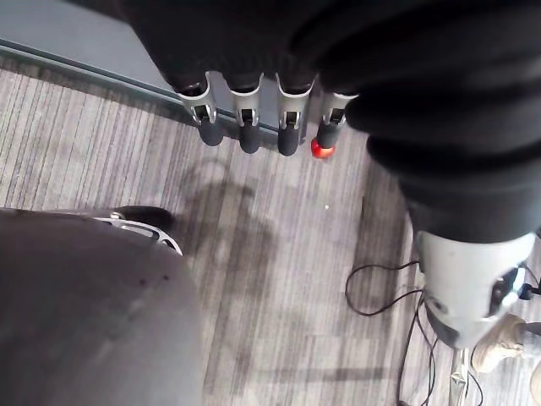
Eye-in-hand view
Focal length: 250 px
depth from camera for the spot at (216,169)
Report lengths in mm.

Roughly 602 mm from the viewpoint.

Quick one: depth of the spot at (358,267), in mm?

Its depth is about 719 mm.

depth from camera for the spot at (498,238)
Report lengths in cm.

Roughly 7.4 cm from the viewpoint.

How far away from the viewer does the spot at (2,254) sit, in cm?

11.2 cm, roughly.

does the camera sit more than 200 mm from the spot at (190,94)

No.

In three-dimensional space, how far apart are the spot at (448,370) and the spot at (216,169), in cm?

Close to 93.1 cm.

